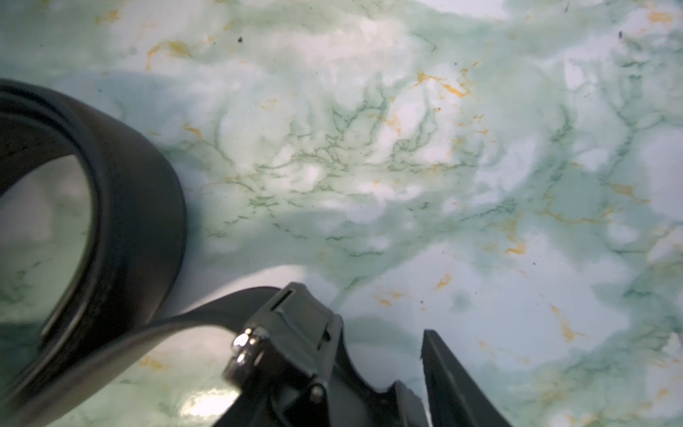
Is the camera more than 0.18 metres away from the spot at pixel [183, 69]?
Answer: no
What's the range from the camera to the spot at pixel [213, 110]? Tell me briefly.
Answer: Around 0.120 metres.
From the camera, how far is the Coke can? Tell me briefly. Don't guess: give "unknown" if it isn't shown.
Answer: unknown
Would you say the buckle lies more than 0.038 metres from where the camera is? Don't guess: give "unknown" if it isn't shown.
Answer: yes
